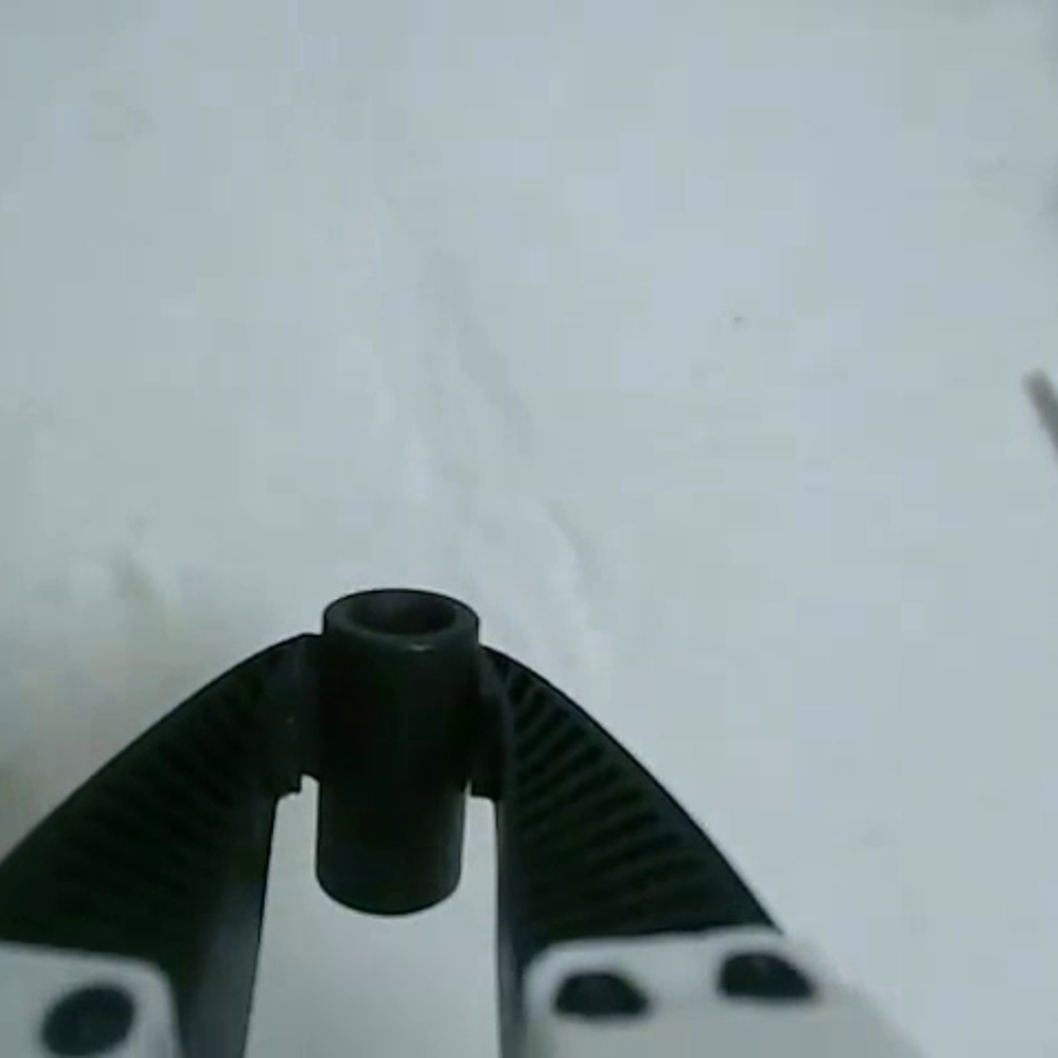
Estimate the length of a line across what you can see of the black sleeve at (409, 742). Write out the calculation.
Real span ≈ 4.1 cm
Edge pixels: (409, 591), (409, 913)
Apparent span = 913 - 591 = 322 px
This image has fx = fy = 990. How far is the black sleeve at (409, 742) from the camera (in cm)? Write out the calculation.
Distance from the camera = focal length × real span / apparent span = 990 × 4.1 / 322 = 12.6 cm
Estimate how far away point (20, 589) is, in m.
0.206
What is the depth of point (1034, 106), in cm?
20.3
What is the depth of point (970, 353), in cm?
19.3
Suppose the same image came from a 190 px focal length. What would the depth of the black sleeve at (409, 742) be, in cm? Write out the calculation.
Distance from the camera = focal length × real span / apparent span = 190 × 4.1 / 322 = 2.4 cm
